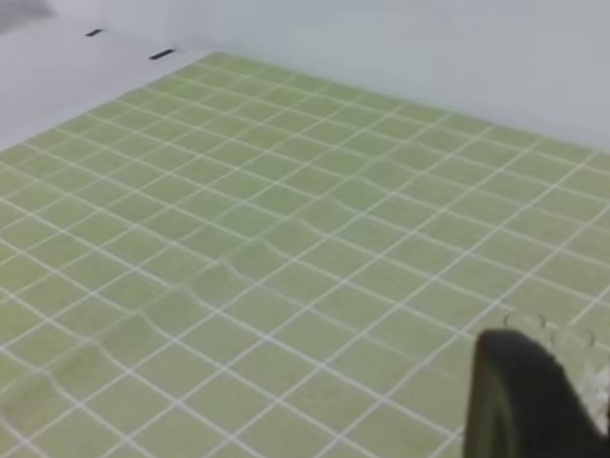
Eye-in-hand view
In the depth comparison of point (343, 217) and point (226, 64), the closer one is point (343, 217).
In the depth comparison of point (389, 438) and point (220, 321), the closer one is point (389, 438).
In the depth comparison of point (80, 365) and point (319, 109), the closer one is point (80, 365).
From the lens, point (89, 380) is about 58 cm away.
